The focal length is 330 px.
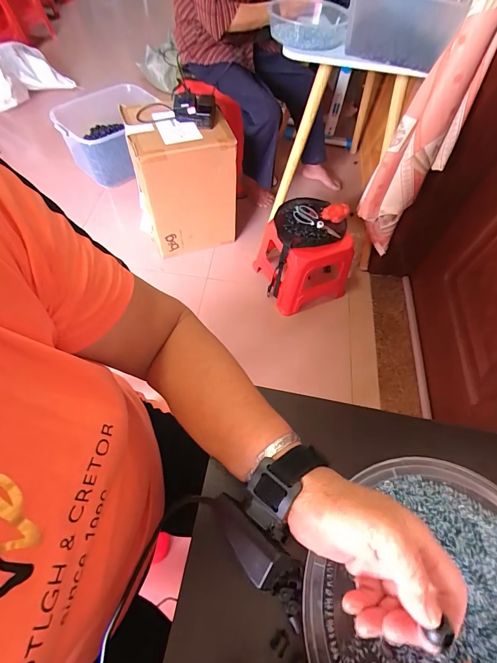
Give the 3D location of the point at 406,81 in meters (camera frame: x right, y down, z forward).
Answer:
(0.440, -0.698, 0.914)

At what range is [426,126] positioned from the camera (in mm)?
894

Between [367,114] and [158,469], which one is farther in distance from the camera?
[367,114]

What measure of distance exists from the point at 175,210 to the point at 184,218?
0.214 feet

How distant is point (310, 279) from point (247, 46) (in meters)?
0.91

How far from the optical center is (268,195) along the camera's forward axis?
5.340 feet

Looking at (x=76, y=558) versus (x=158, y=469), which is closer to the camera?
(x=76, y=558)

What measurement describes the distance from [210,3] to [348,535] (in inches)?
60.05

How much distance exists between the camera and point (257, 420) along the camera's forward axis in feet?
0.90

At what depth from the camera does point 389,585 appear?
0.24 metres

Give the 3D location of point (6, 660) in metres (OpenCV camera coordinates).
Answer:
(-0.136, 0.184, 0.184)

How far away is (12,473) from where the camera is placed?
19.8 cm

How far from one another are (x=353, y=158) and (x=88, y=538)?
211.9 centimetres

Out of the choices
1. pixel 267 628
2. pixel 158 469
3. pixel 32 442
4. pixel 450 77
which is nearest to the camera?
pixel 32 442

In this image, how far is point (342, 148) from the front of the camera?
191.8cm

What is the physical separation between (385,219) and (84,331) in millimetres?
1145

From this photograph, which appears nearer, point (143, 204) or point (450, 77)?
point (450, 77)

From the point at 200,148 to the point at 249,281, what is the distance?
1.748 feet

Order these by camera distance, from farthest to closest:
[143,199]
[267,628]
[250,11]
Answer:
[143,199]
[250,11]
[267,628]

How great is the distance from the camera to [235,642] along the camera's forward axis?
0.28m

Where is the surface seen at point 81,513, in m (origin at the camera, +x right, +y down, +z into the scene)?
(-0.119, 0.130, 0.233)

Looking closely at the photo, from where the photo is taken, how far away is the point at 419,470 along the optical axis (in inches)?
12.67

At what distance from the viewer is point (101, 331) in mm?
264
